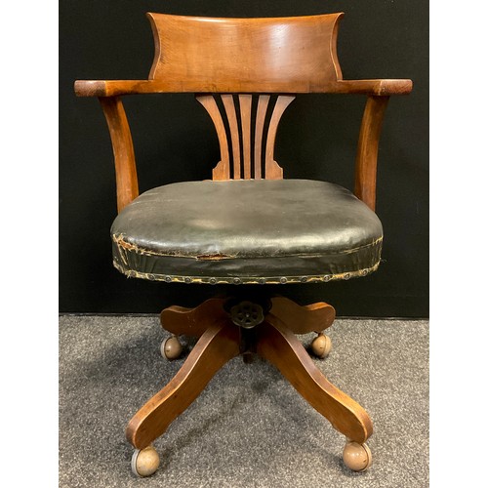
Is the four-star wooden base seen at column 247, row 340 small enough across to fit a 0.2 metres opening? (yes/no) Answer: no
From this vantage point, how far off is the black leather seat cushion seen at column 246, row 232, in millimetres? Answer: ~1411 millimetres
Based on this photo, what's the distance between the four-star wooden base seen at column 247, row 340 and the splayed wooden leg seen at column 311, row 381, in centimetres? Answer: ~20.0 centimetres
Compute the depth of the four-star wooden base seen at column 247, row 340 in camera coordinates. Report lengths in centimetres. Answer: ~175.8 centimetres
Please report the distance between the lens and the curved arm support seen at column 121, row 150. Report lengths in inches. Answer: ~63.4 inches
